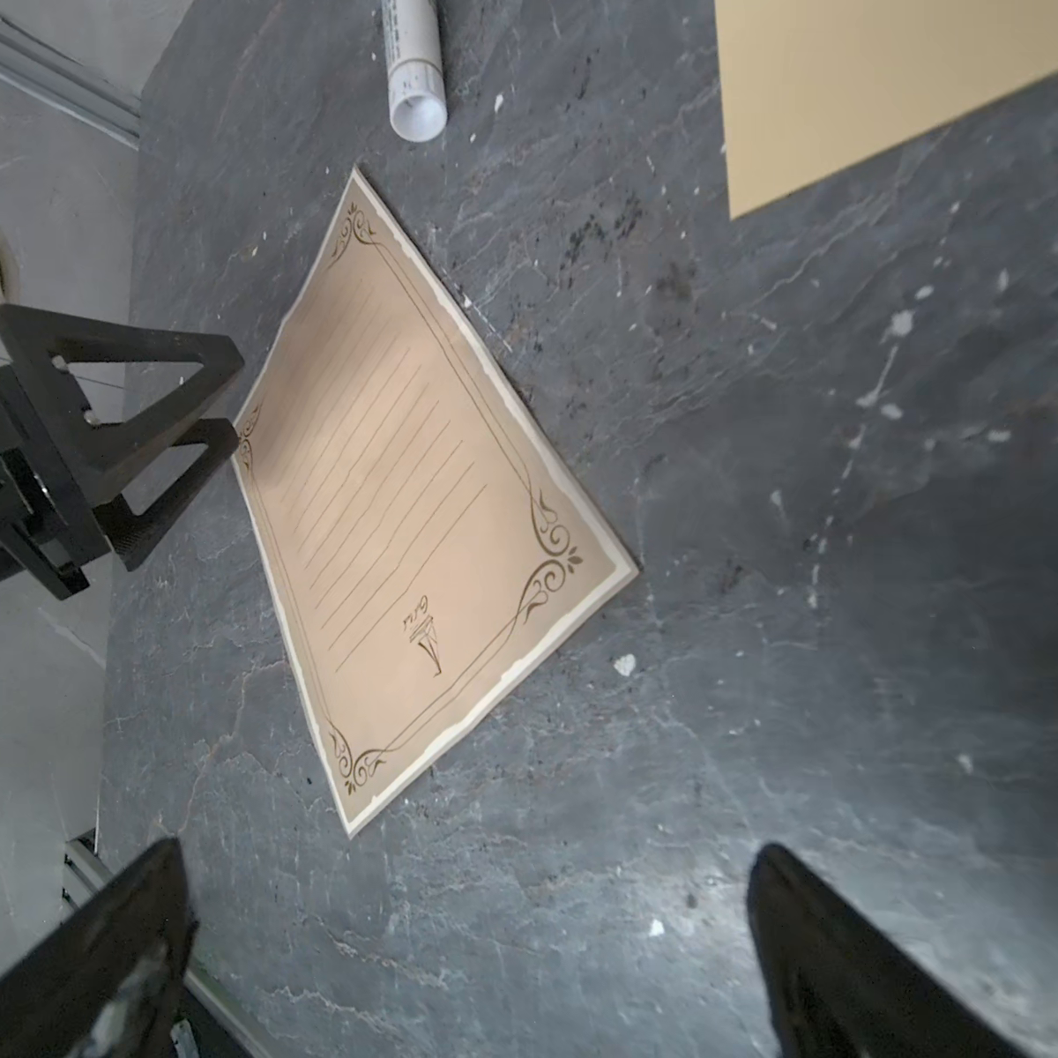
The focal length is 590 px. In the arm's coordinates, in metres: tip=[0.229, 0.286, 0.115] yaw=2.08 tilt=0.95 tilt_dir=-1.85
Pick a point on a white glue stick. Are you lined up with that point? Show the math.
White glue stick: at (410, 108)
Going straight down, the gripper lands at: (718, 761)
Gap right in the picture ≈ -0.109 m
Gap up in the picture ≈ 0.246 m
Picture right, in the arm's axes = (cos(yaw), sin(yaw)) = (cos(2.08), sin(2.08)) = (-0.487, 0.873)
Picture up, in the arm's axes = (-sin(yaw), cos(yaw)) = (-0.873, -0.487)
Move = gap right × picture right + gap up × picture up = -0.109 × (-0.487, 0.873) + 0.246 × (-0.873, -0.487) = (-0.162, -0.215) m
Target = tip + move = (0.229, 0.286) + (-0.162, -0.215) = (0.067, 0.071) m
Distance to move = √((-0.162)² + (-0.215)²) = 0.269 m
Lined up (within 0.02 m)? 0.269 ≥ 0.02, so no
